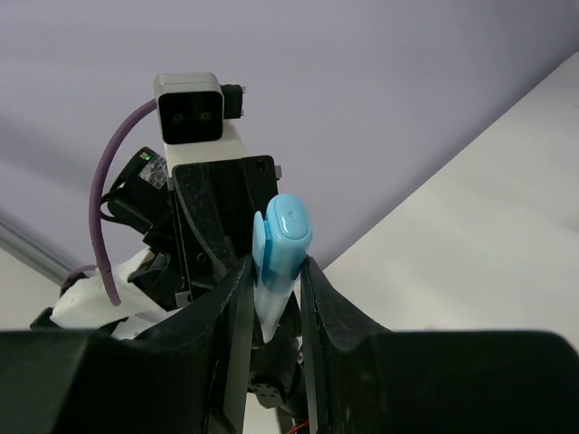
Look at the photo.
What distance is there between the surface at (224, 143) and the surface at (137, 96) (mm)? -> Close to 410 mm.
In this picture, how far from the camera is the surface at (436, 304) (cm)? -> Roughly 46.3 cm from the viewpoint.
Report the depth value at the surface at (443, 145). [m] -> Approximately 0.716 m.
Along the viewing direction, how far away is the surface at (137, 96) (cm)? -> 56.9 cm, roughly.
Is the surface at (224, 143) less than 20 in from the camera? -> yes
